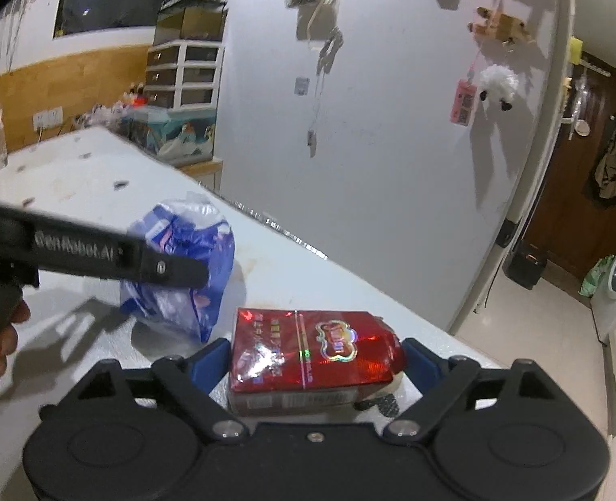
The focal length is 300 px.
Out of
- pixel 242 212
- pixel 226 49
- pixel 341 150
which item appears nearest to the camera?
pixel 242 212

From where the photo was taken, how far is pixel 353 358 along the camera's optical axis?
4.57 inches

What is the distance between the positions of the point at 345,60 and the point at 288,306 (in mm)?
755

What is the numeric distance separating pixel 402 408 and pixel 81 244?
17.4cm

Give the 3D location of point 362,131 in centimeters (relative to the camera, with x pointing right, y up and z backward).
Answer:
(14.2, 32.1, -75.3)

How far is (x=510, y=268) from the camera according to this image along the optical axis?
5.699 feet

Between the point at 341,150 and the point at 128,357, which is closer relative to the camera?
the point at 128,357

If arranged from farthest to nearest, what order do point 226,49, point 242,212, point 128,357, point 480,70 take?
point 226,49, point 480,70, point 242,212, point 128,357

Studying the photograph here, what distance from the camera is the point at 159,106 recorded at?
1.023 metres

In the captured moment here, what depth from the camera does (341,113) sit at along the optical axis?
0.776m

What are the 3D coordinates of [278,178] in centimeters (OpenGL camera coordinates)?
(-10.2, 25.0, -102.6)

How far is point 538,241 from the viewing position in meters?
2.053

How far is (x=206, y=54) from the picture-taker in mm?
963

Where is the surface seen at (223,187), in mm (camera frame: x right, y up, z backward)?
(-372, 281, -1273)

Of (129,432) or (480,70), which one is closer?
(129,432)

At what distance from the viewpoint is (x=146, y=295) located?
151mm

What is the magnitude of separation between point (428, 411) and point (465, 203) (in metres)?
0.679

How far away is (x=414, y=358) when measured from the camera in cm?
11.2

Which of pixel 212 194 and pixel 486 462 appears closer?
pixel 486 462

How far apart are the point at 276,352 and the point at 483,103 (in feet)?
2.188

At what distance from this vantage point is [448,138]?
0.605m

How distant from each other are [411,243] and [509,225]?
0.882 ft

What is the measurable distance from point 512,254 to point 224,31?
2.174 meters
